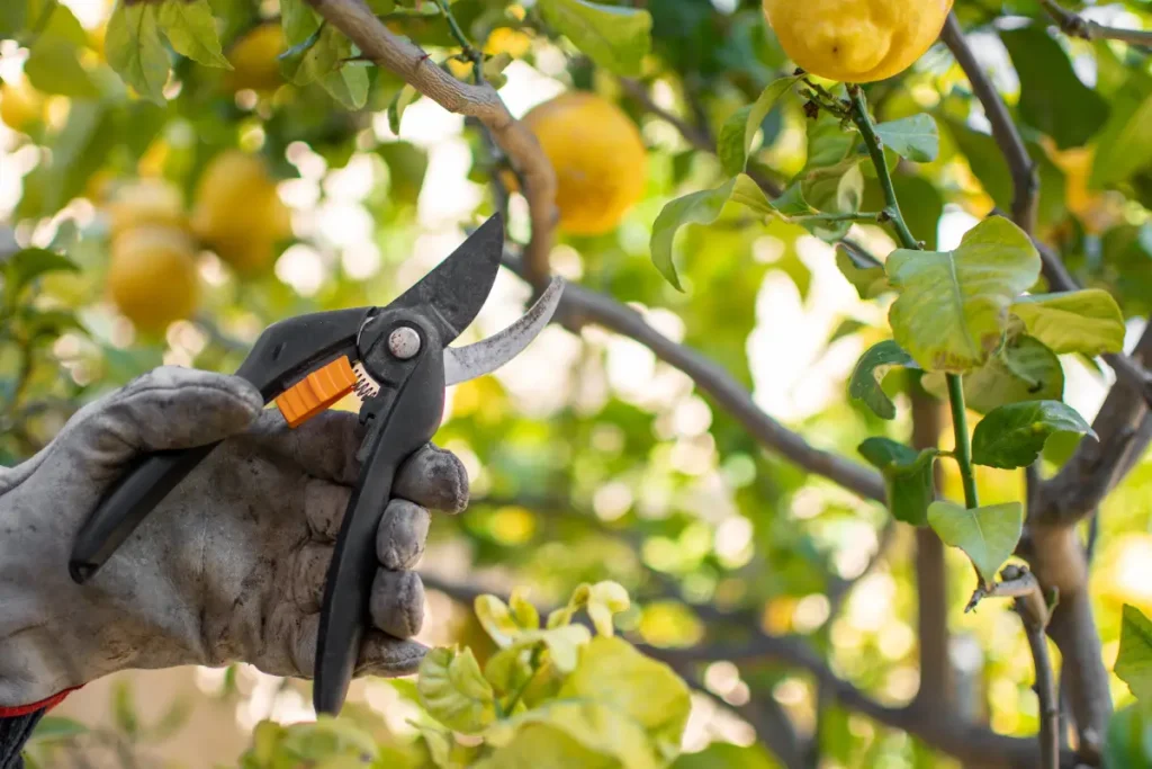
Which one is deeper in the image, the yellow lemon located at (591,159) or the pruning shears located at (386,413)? yellow lemon
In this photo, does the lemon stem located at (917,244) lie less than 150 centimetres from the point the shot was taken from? Yes
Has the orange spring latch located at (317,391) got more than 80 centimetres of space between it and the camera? No
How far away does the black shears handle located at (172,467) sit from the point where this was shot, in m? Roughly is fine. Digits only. 0.59
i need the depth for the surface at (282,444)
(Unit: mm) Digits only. 626
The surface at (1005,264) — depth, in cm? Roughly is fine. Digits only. 54
